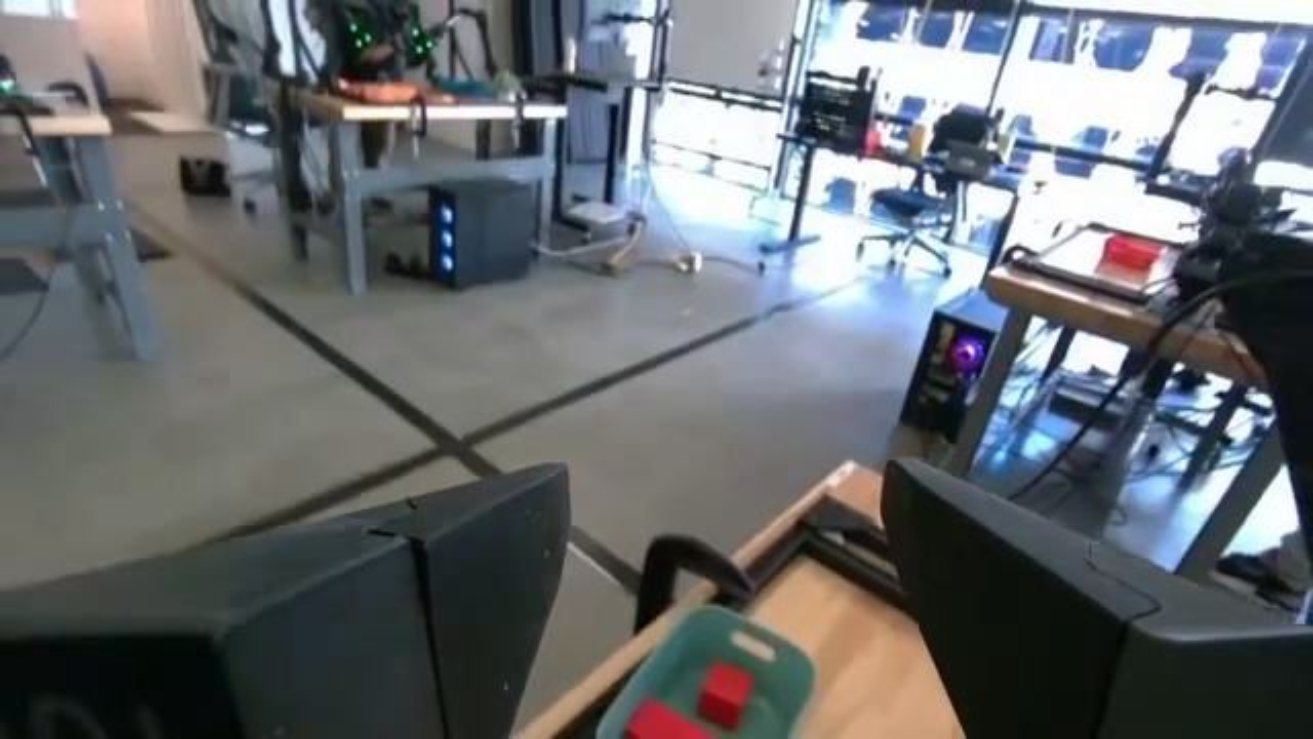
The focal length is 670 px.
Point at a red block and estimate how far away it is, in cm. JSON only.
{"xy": [727, 688], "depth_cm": 47.4}
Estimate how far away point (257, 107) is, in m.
3.756
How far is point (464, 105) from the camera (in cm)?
315.4
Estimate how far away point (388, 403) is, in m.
2.359
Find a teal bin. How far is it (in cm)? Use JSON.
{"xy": [712, 635], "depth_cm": 50.3}
